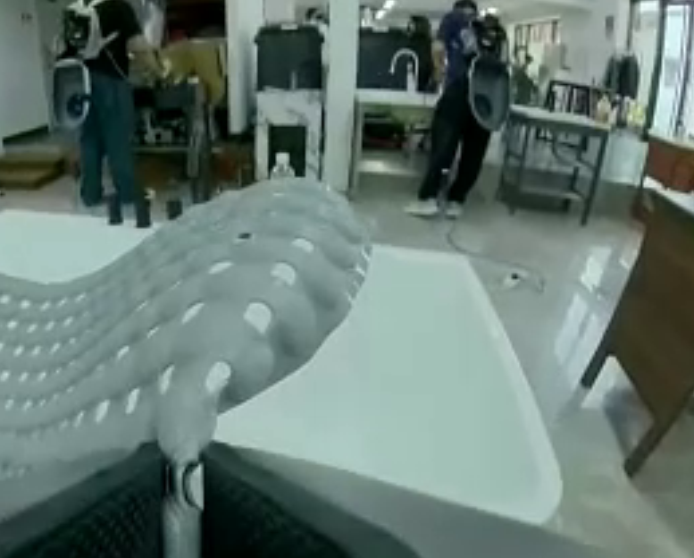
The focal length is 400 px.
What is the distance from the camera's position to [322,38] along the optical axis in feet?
10.194

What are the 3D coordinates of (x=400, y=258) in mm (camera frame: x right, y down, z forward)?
(135, -50, 1070)

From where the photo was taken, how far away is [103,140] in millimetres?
2365

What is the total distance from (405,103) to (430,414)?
107.01 inches

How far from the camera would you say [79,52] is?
1.878 meters

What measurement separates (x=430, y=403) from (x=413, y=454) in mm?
106

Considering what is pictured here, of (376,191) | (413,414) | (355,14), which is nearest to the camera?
(413,414)

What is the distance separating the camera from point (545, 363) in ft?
5.855

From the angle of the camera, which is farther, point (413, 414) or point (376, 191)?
point (376, 191)

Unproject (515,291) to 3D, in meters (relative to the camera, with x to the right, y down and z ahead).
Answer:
(0.894, 0.068, 2.248)

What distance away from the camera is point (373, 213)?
9.599 feet

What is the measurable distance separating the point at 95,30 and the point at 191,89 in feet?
2.791

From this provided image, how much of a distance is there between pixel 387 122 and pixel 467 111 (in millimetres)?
866

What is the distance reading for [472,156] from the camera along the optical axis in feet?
9.286

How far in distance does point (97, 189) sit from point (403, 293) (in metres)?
2.585

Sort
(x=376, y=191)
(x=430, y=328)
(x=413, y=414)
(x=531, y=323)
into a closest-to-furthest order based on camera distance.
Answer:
(x=413, y=414) < (x=430, y=328) < (x=531, y=323) < (x=376, y=191)

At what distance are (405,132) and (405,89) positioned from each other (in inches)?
20.20

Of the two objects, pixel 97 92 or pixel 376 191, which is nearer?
pixel 97 92

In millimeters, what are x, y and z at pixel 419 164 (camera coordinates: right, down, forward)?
(638, -946, 3523)

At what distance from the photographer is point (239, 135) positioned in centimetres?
333.4

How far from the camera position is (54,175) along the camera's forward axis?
120.13 inches

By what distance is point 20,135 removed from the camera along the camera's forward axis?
330.6 centimetres

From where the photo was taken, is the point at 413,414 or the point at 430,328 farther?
the point at 430,328
